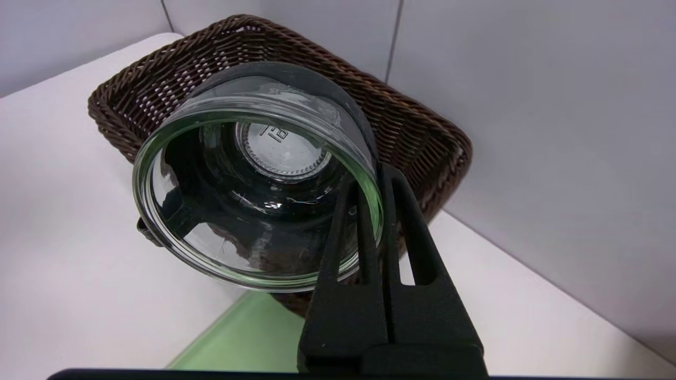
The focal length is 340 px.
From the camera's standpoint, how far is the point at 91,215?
0.341 meters

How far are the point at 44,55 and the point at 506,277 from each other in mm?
627

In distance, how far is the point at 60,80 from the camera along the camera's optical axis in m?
0.458

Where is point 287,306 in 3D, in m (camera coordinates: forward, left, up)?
(0.184, 0.029, -0.062)

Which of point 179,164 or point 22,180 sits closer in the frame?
point 179,164

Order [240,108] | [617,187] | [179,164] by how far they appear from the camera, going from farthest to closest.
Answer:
[617,187] > [179,164] > [240,108]

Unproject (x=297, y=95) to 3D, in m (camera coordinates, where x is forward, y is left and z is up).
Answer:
(0.091, 0.012, 0.026)

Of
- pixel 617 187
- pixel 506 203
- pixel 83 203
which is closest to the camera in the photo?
pixel 617 187

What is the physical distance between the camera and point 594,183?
0.791 ft

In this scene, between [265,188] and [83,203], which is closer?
[265,188]

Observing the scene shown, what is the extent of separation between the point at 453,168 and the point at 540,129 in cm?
6.6

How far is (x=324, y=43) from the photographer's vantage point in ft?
1.113

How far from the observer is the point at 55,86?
0.449 m

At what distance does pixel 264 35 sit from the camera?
0.368 m

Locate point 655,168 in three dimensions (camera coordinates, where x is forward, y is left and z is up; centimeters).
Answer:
(21.0, -19.5, 1.5)

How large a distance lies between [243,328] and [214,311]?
32 millimetres

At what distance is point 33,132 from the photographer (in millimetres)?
401

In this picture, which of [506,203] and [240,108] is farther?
[506,203]

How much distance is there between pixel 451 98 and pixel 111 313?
336 millimetres

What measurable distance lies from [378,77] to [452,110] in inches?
3.04

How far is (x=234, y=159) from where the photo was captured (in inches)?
4.68

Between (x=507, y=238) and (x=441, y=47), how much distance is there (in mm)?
191

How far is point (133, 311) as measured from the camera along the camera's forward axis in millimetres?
290
